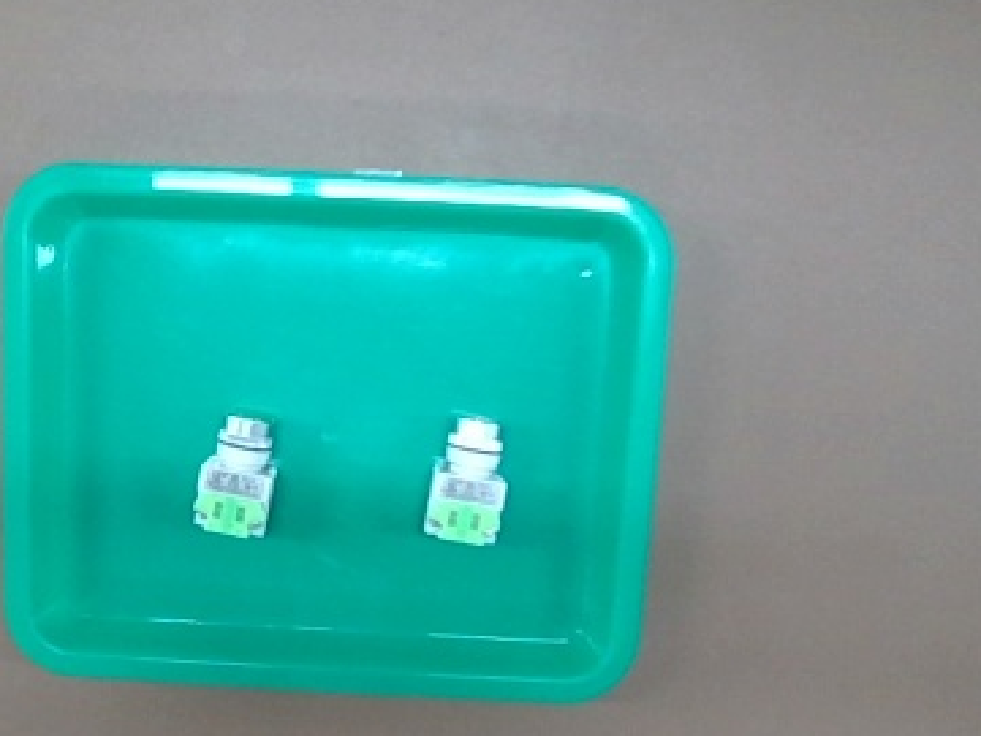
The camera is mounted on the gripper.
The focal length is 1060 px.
The true width of the green tray is 32.9 cm.
